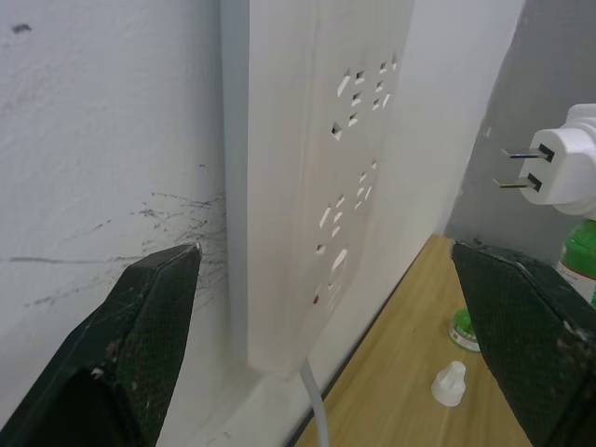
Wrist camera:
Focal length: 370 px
- Length of the small white cap in cm? Tell me briefly.
- About 4.1 centimetres, I think.
- From the camera, how far is the small white cap in cm? Tell me briefly.
- Approximately 32.3 centimetres.
